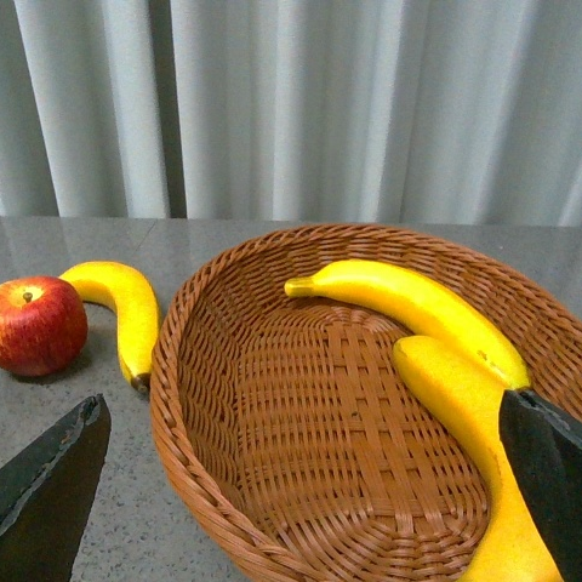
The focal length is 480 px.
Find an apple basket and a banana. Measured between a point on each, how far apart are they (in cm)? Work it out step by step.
Apple basket: pixel (300, 451), depth ~ 27.9 cm
Banana: pixel (415, 300), depth ~ 36.0 cm
Offset in the image plane ~ 12.8 cm
Depth offset = 36.0 - 27.9 = 8.1 cm
Distance = sqrt(offset in the image plane**2 + depth offset**2) = sqrt(12.8**2 + 8.1**2) = 15.1 cm
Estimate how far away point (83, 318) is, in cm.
37.0
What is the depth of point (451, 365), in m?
0.293
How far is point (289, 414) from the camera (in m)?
0.305
